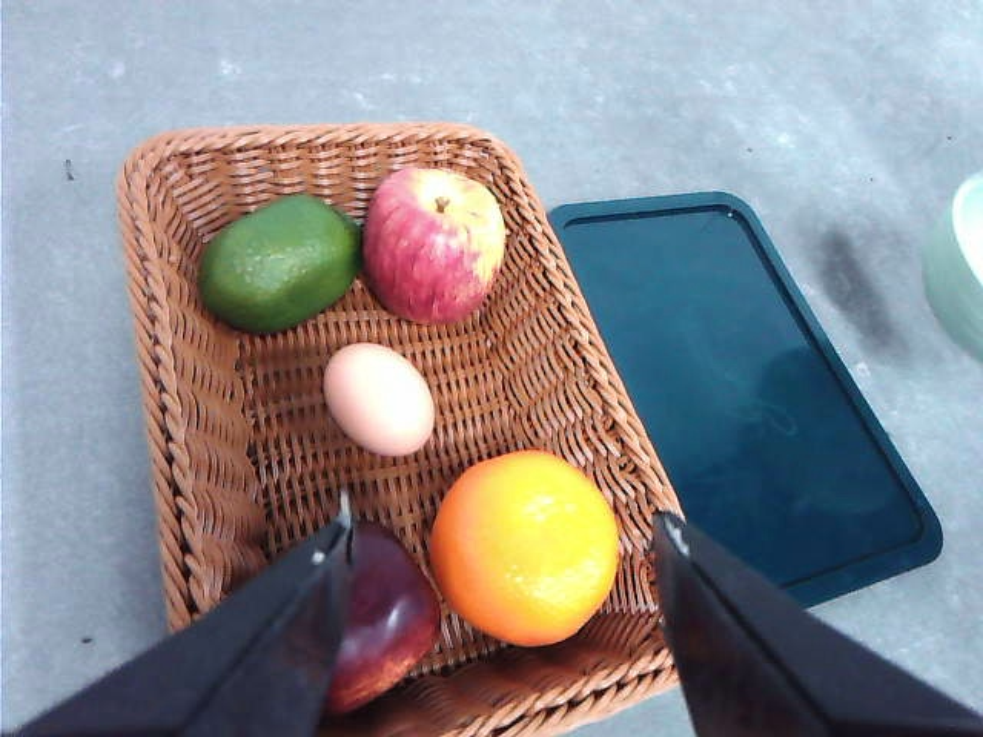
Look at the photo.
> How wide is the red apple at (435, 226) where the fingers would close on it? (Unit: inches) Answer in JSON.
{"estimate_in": 2.7}
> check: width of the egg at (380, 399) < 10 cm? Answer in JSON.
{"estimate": true}
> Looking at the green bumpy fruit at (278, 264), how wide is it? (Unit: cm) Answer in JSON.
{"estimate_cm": 5.3}
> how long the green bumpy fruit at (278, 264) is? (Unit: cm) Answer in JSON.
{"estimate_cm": 8.0}
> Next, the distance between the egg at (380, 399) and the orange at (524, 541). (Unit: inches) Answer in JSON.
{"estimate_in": 3.5}
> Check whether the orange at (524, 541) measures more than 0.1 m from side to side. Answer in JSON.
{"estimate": false}
